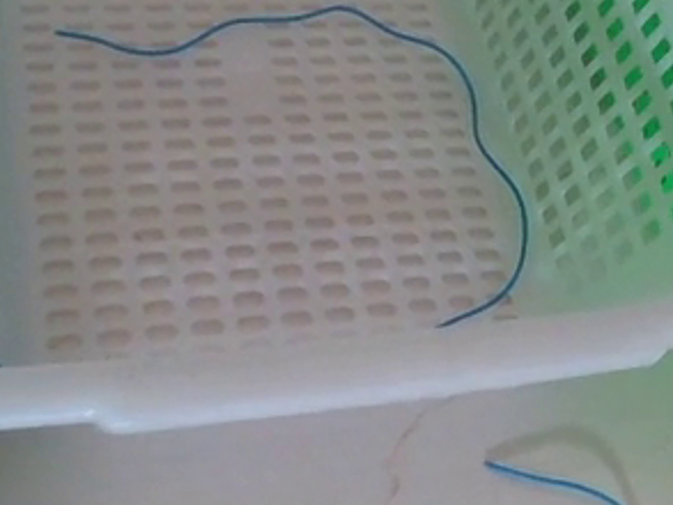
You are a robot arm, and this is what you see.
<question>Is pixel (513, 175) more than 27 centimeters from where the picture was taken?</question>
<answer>Yep.</answer>
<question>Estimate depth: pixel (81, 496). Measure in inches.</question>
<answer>From the lens, pixel (81, 496) is about 11.2 inches away.</answer>
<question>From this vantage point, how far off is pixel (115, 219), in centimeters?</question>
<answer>In camera coordinates, pixel (115, 219) has a depth of 32.8 centimeters.</answer>
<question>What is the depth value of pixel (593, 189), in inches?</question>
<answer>Along the camera's viewing axis, pixel (593, 189) is 12.8 inches out.</answer>
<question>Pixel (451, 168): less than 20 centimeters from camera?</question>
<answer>Nope.</answer>
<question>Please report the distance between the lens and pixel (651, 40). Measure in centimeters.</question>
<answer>The camera sees pixel (651, 40) at a depth of 30.5 centimeters.</answer>
